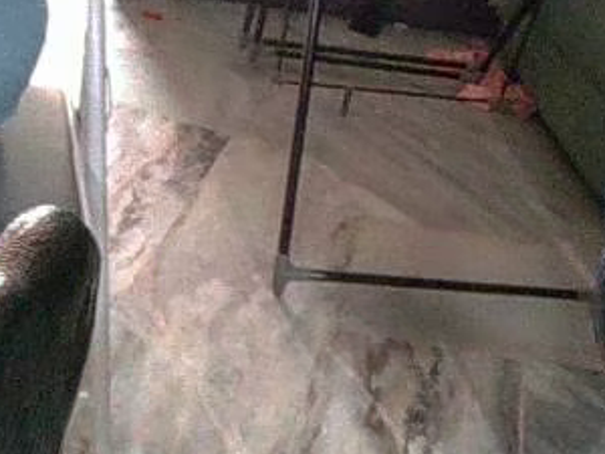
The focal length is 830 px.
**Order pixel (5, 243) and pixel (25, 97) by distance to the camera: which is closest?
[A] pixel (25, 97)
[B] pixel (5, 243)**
B

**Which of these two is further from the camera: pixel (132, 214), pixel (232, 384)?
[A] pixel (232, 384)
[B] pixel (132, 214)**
B

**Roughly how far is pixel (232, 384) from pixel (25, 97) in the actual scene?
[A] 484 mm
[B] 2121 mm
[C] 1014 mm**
A

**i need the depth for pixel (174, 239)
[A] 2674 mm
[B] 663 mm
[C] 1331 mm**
C

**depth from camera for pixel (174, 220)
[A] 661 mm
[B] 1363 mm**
B

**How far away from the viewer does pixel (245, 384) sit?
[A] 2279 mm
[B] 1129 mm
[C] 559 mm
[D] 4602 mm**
B

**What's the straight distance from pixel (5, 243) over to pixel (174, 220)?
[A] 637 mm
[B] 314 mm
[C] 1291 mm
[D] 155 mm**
C

